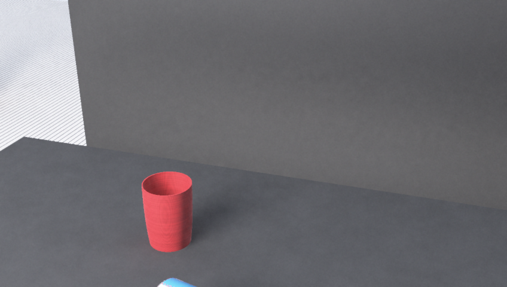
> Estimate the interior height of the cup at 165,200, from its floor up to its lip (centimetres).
10.0 centimeters
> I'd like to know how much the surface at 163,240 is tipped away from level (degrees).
85 deg
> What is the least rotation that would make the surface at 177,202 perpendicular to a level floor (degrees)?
0 deg
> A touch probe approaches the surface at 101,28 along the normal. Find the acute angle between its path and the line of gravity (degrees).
90 deg
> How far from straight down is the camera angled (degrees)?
65 deg
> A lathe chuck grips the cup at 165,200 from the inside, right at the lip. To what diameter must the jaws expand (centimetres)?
7.4 centimeters
